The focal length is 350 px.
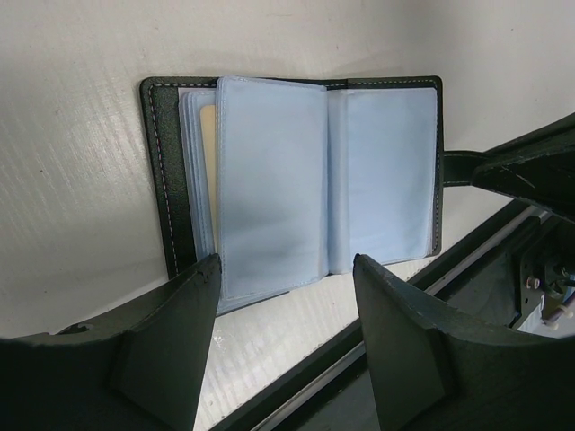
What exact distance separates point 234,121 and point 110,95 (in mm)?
45

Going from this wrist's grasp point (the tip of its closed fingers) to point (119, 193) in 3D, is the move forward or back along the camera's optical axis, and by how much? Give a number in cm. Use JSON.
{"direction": "back", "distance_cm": 2.0}

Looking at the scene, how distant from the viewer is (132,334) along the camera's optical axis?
0.068 m

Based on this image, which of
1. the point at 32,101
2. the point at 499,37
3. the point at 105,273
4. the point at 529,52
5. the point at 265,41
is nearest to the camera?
the point at 32,101

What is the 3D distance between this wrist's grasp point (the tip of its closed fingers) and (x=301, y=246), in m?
0.023

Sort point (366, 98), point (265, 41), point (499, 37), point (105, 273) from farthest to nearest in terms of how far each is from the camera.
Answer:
point (499, 37), point (366, 98), point (265, 41), point (105, 273)

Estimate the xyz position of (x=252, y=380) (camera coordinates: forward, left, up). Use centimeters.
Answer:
(18.0, 1.9, -8.2)

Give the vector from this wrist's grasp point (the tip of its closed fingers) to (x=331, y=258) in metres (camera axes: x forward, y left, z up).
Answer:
(0.035, -0.024, -0.002)

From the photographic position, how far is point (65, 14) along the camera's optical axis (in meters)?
0.112

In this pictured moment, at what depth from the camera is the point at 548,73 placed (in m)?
0.309

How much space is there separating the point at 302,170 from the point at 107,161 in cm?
8.0

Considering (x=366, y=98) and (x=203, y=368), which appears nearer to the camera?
(x=203, y=368)

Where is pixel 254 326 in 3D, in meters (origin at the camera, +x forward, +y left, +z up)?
(0.175, 0.017, -0.052)

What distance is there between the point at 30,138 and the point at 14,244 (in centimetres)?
3.5

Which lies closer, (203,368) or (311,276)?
(203,368)

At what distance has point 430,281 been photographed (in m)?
0.263

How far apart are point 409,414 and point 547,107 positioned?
0.350m

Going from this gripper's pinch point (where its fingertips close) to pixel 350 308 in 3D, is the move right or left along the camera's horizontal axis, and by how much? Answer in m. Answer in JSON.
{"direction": "right", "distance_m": 0.039}

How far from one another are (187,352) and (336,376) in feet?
0.484

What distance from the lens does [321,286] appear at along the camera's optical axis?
196 millimetres

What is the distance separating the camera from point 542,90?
12.11 inches

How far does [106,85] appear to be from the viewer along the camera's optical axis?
12.2 centimetres

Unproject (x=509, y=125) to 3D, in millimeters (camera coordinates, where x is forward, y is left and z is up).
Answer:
(286, -181, 79)

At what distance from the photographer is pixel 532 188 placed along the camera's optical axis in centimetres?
18.2

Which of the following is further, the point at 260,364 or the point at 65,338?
the point at 260,364

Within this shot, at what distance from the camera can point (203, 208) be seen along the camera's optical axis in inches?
5.54

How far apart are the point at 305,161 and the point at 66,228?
0.099m
